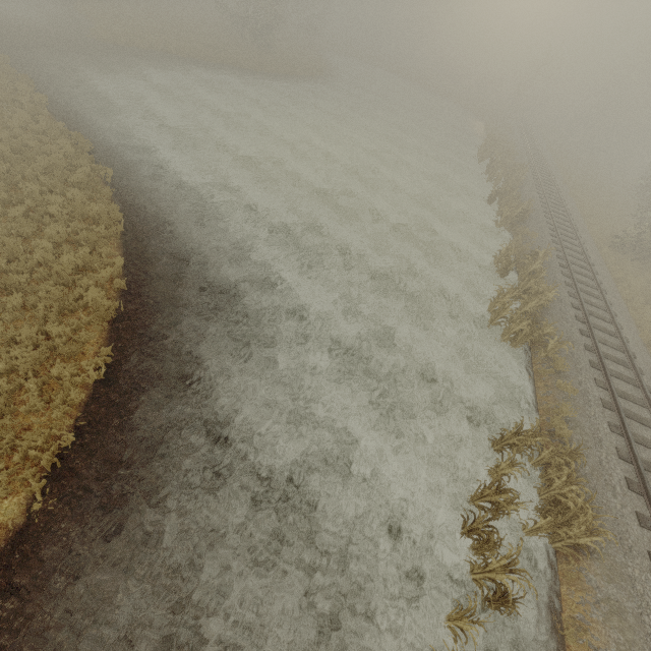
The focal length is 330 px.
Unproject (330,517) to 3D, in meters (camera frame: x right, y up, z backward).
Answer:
(0.11, -4.60, -7.81)

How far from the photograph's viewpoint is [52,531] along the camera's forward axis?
20.6 ft

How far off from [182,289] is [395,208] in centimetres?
1438

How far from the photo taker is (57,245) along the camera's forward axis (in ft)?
36.1

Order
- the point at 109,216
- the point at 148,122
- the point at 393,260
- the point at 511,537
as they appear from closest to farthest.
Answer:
the point at 511,537 → the point at 109,216 → the point at 393,260 → the point at 148,122

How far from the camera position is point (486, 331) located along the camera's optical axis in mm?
14289

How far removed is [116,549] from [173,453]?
2.00 meters

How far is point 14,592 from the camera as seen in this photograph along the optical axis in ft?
18.5

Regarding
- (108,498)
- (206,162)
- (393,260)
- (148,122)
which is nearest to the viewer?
(108,498)

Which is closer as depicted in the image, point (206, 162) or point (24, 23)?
point (206, 162)

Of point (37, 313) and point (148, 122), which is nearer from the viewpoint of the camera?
point (37, 313)

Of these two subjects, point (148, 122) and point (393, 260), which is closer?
point (393, 260)

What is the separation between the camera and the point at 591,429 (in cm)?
1084

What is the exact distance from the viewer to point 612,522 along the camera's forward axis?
28.8ft

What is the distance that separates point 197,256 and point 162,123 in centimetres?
1287

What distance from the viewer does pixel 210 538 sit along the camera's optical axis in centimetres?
691

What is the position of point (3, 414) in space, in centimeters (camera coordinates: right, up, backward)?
(-717, -198, -725)

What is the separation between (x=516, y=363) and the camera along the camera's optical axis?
13312mm

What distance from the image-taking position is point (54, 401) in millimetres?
7781

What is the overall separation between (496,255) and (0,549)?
21207mm

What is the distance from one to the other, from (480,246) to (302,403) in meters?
15.9
